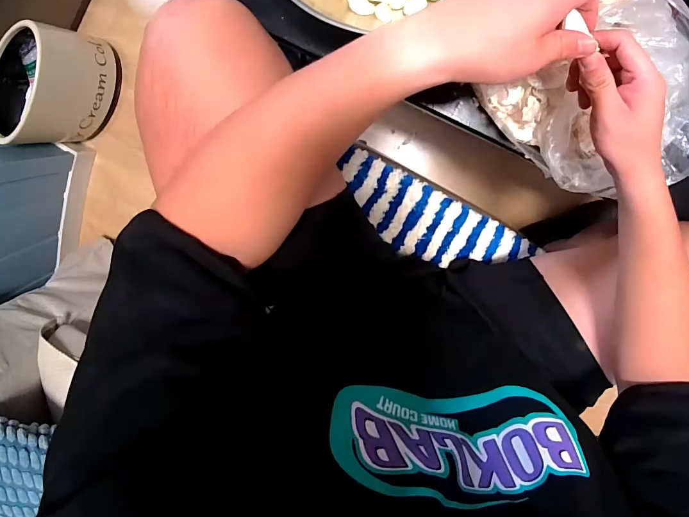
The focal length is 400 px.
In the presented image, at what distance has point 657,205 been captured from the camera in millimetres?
231

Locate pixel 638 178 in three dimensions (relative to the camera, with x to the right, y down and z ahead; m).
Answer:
(0.215, -0.059, 0.229)

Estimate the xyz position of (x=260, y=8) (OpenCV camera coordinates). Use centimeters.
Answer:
(-10.2, -24.5, 33.8)

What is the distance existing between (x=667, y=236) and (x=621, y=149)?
0.09 m

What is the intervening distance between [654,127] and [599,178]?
0.11m

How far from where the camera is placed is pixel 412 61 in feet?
0.63

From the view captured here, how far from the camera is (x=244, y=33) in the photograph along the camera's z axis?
27.3cm

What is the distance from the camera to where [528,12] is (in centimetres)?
17.4

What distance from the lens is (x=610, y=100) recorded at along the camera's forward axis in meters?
0.21

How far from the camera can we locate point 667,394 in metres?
0.25

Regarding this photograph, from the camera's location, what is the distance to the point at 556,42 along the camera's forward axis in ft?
0.65

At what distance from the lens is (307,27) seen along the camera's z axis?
34.3cm

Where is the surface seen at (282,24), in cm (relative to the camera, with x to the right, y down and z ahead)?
(-7.6, -22.8, 34.3)

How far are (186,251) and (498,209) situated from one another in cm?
71.0

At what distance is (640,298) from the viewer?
0.860 ft
